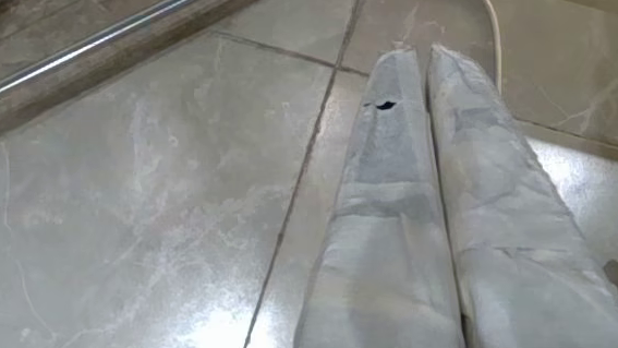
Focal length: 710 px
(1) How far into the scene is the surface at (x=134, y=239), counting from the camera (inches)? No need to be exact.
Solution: 28 inches
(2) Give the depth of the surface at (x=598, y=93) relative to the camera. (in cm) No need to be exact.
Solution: 69 centimetres
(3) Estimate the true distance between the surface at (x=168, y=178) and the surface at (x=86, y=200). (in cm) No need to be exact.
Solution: 8 centimetres
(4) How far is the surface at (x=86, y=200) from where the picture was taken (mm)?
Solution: 707 millimetres
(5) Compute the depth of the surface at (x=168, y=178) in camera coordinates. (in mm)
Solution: 704 millimetres
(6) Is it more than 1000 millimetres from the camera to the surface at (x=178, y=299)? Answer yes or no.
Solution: No
